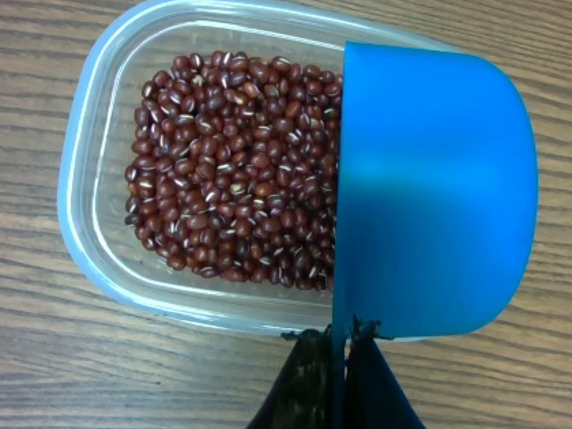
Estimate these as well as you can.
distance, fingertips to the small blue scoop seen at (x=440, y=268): 0.028 m
